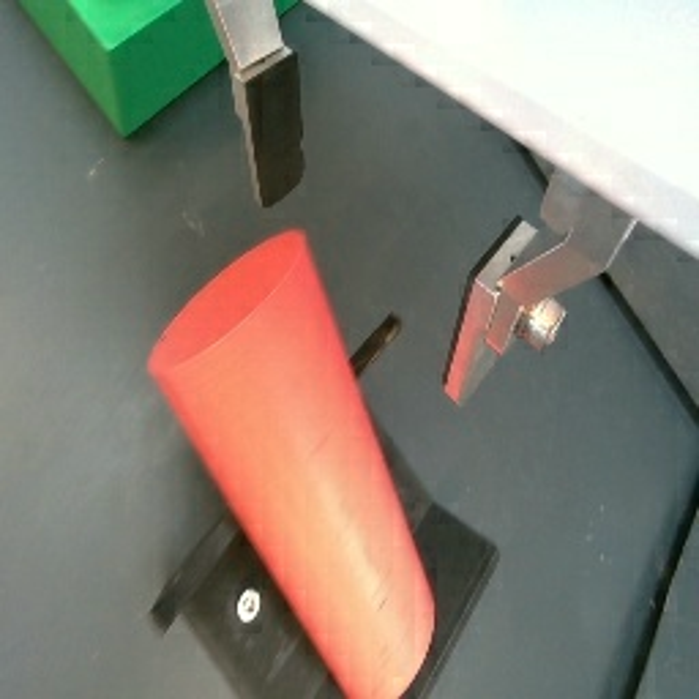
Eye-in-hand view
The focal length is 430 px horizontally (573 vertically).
**What is the distance between the camera and point x=148, y=408?**
21.0 centimetres

**Compared to point x=249, y=462, how much farther from the lens is point x=378, y=165?**
16.2 centimetres

**When you look at this photo, can you tell me which of the two, point x=31, y=514 or point x=498, y=533, is positioned farther away from the camera that took it?**
Point x=498, y=533

**How far is point x=331, y=247 from me, looking through this camera?**
26.2 centimetres

